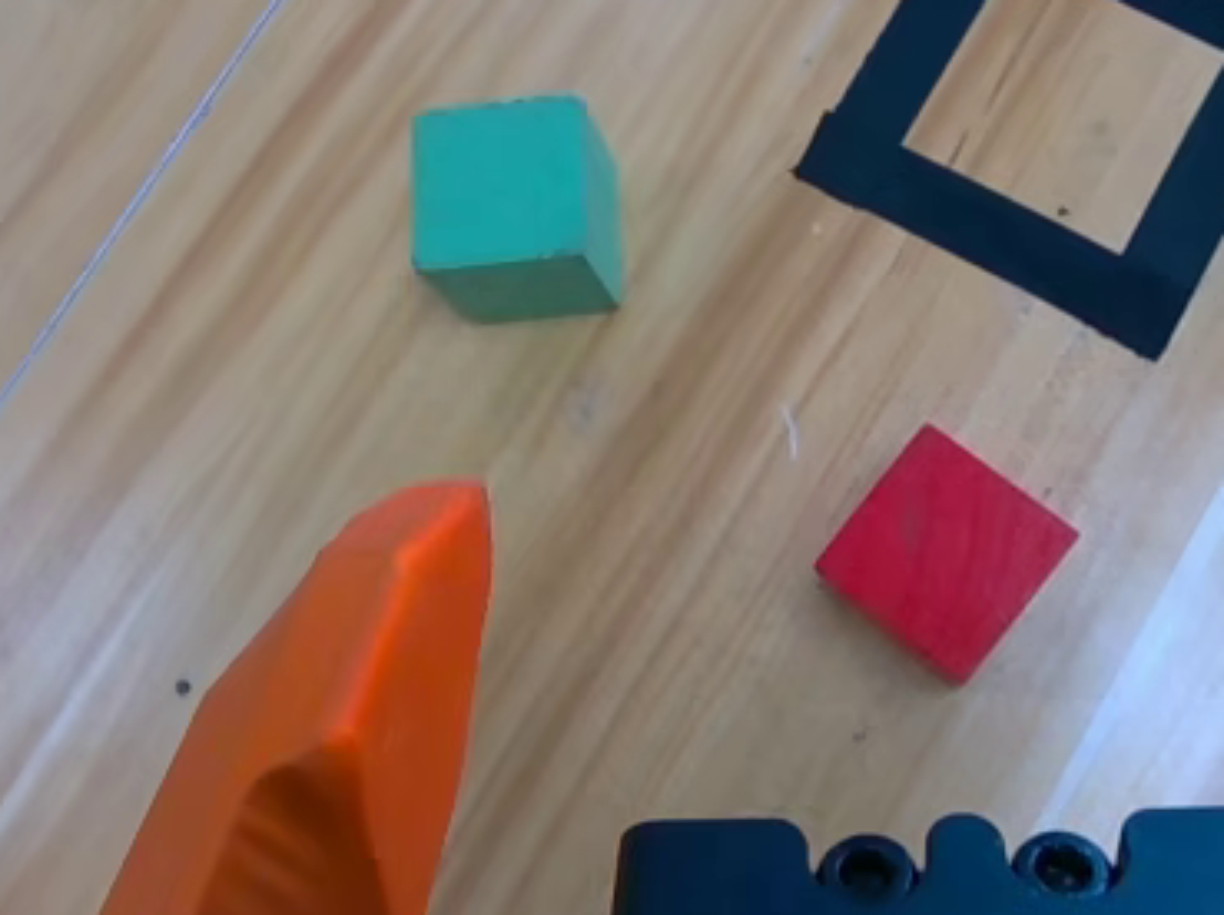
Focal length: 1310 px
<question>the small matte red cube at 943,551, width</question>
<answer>0.039 meters.</answer>
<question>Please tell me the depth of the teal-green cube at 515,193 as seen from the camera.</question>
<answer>0.299 meters.</answer>
